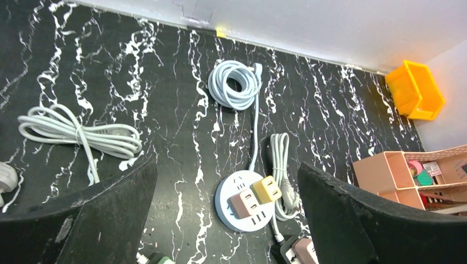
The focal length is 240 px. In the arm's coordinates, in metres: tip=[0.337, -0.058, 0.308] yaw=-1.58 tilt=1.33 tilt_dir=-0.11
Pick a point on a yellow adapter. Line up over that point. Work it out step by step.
Yellow adapter: at (266, 189)
Going straight down, the gripper lands at: (162, 213)
Offset right in the picture ≈ 0.157 m
Offset up in the picture ≈ 0.037 m
Picture right, in the arm's axes = (cos(yaw), sin(yaw)) = (cos(-1.58), sin(-1.58)) = (-0.009, -1.000)
Picture up, in the arm's axes = (-sin(yaw), cos(yaw)) = (1.000, -0.009)
Move = offset right × picture right + offset up × picture up = 0.157 × (-0.009, -1.000) + 0.037 × (1.000, -0.009) = (0.036, -0.157) m
New position = tip + move = (0.337, -0.058) + (0.036, -0.157) = (0.373, -0.215) m
Distance to move = √(0.036² + (-0.157)²) = 0.161 m
Lined up before the move (within 0.02 m)? 0.161 ≥ 0.02, so no
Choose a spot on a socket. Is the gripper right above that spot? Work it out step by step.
Socket: at (239, 181)
Going straight down, the gripper lands at: (162, 213)
Offset right in the picture ≈ 0.126 m
Offset up in the picture ≈ 0.057 m
Picture right, in the arm's axes = (cos(yaw), sin(yaw)) = (cos(-1.58), sin(-1.58)) = (-0.009, -1.000)
Picture up, in the arm's axes = (-sin(yaw), cos(yaw)) = (1.000, -0.009)
Move = offset right × picture right + offset up × picture up = 0.126 × (-0.009, -1.000) + 0.057 × (1.000, -0.009) = (0.056, -0.127) m
New position = tip + move = (0.337, -0.058) + (0.056, -0.127) = (0.393, -0.185) m
Distance to move = √(0.056² + (-0.127)²) = 0.139 m
Lined up (within 0.02 m)? 0.139 ≥ 0.02, so no
